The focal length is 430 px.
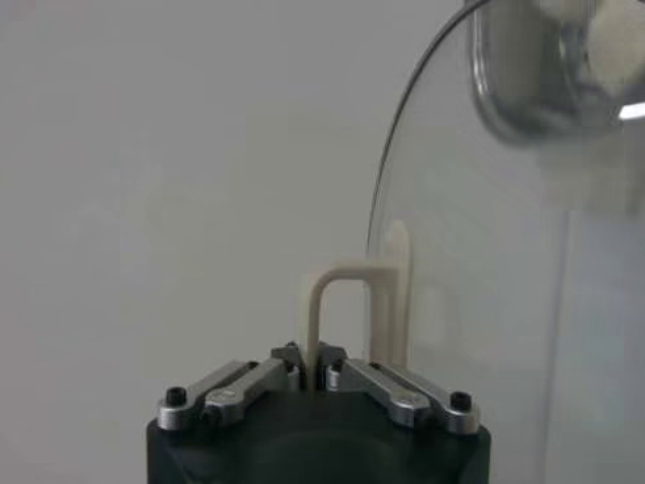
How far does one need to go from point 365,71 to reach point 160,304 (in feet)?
1.38

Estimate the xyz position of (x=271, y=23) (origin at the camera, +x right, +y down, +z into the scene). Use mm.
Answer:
(-68, -286, 562)

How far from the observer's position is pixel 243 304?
594 mm

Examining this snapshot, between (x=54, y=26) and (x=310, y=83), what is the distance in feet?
1.20

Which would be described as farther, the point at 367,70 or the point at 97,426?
the point at 97,426

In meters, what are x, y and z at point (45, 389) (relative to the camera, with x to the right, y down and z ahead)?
(-0.415, 0.221, 0.611)

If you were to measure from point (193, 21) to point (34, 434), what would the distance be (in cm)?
64.5

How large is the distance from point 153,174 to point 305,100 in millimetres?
231

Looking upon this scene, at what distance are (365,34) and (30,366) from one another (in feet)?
2.19

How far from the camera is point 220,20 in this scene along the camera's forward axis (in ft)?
1.85

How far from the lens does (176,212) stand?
586mm

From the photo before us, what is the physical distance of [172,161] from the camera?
580mm

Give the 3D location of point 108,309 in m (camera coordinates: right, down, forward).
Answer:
(-0.309, 0.098, 0.599)

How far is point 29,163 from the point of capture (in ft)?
1.91

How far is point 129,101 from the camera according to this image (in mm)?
576

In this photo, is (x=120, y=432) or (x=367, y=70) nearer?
(x=367, y=70)

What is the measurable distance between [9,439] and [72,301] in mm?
246

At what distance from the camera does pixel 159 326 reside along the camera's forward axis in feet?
1.97

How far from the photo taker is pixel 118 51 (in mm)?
570

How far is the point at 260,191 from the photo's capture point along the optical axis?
58.1cm
